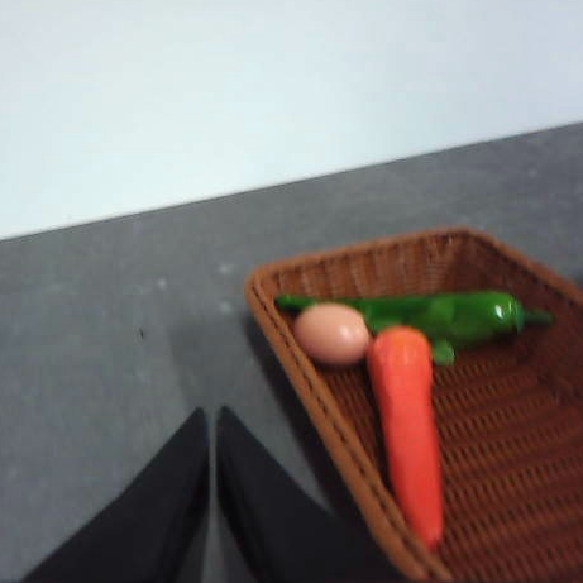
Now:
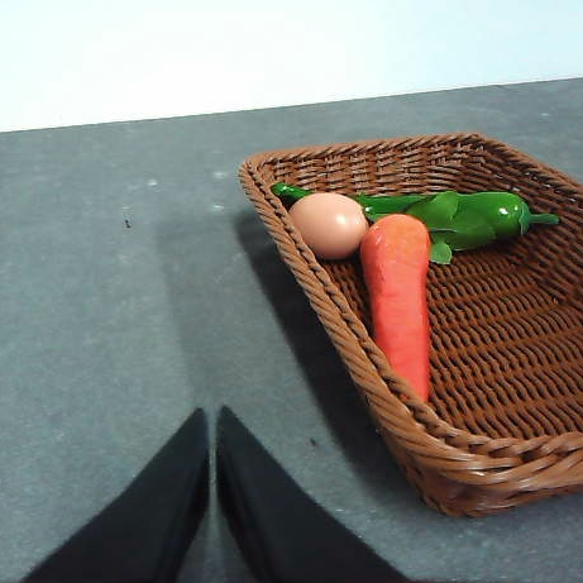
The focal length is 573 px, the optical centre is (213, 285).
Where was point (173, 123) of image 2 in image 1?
[176, 212]
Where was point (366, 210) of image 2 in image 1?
[367, 317]
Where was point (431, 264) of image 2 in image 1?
[436, 368]
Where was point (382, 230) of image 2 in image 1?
[385, 349]
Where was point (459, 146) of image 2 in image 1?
[451, 241]
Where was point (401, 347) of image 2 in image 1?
[411, 477]
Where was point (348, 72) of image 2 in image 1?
[338, 147]
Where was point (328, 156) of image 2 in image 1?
[327, 262]
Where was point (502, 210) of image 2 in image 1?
[498, 311]
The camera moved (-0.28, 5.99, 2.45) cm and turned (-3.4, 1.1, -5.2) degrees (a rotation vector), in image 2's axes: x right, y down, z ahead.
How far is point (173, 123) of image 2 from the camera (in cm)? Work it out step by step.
In image 1: (176, 212)
Lens distortion: small
With the camera's turn undone = (176, 212) rotated by (3.4, -1.1, 5.2) degrees = (173, 173)
Parallax in y = 173 - 123 = 50 px
Pixels from centre = 173 - 285 = -112 px
Depth = (focal length * move down - pixels from centre * move ahead) / parallax = (573 * 5.99 - (-112) * 2.45) / 50 = (3432.27 - (-274.4)) / 50 = 3706.67 / 50 = 74.1 cm
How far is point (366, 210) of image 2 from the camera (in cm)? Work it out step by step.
In image 1: (367, 317)
Lens distortion: small
With the camera's turn undone = (367, 317) rotated by (3.4, -1.1, 5.2) degrees = (353, 296)
Parallax in y = 296 - 210 = 86 px
Pixels from centre = 296 - 285 = 11 px
Depth = (focal length * move down - pixels from centre * move ahead) / parallax = (573 * 5.99 - 11 * 2.45) / 86 = (3432.27 - 26.95) / 86 = 3405.32 / 86 = 39.6 cm
